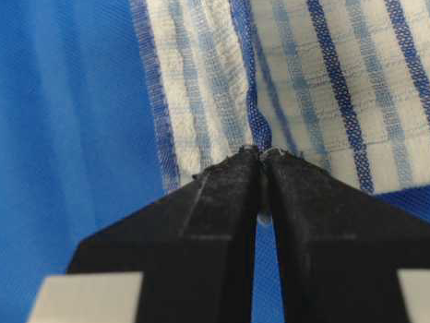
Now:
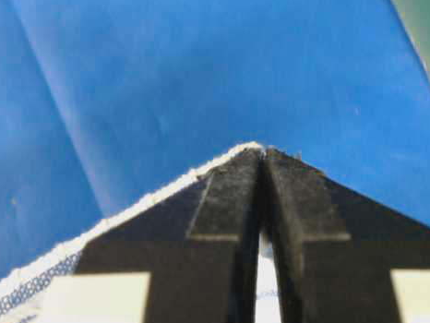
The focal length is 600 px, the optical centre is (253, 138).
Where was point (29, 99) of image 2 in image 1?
out of view
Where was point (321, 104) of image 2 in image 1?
out of view
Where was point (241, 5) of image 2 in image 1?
out of view
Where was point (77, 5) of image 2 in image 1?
out of view
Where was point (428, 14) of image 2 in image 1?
out of view
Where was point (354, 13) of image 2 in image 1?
out of view
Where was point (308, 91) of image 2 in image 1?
out of view
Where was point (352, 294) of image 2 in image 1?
on the gripper
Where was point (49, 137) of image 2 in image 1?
out of view
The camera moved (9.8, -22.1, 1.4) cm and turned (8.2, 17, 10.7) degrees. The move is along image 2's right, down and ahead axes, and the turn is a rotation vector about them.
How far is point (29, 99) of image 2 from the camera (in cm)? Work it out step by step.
Same point in image 1: out of view, so can't triangulate
Estimated depth ≈ 27.5 cm
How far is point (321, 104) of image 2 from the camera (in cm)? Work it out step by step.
Same point in image 1: out of view, so can't triangulate
Estimated depth ≈ 29.3 cm
